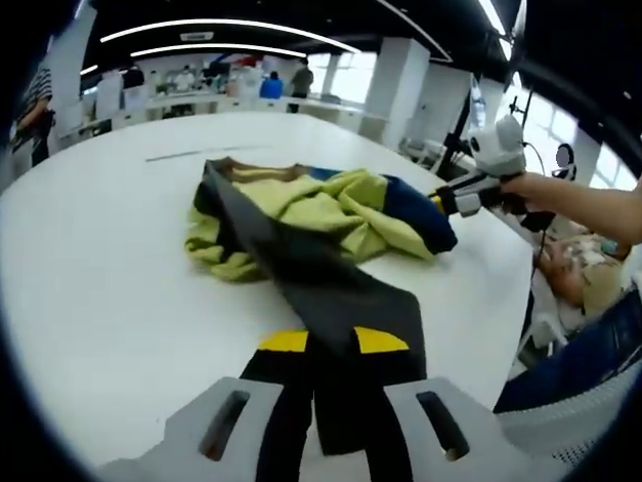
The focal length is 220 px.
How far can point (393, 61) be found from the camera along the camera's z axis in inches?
107.98

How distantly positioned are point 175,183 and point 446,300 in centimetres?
38.2

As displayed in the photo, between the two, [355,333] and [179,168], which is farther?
[179,168]

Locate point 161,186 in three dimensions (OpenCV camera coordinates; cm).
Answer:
(-24.0, -8.0, 25.2)

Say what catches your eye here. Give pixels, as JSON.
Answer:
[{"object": "white table", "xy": [108, 293]}]

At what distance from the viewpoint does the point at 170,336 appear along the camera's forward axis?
109mm

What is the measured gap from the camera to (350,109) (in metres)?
2.684

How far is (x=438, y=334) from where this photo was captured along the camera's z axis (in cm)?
14.9

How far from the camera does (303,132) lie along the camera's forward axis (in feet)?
2.067

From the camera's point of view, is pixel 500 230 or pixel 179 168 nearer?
pixel 179 168

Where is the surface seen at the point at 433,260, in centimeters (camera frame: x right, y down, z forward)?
(13.2, 2.4, 23.1)

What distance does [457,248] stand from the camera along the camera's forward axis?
10.45 inches

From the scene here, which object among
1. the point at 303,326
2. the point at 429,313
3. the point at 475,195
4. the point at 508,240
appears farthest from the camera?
the point at 508,240

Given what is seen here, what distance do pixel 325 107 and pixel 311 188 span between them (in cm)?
296.6

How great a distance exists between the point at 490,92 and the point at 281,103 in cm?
379.0

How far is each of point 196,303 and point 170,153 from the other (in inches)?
15.61

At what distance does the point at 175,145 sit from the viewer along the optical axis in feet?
1.309

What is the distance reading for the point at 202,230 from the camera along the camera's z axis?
0.554 feet
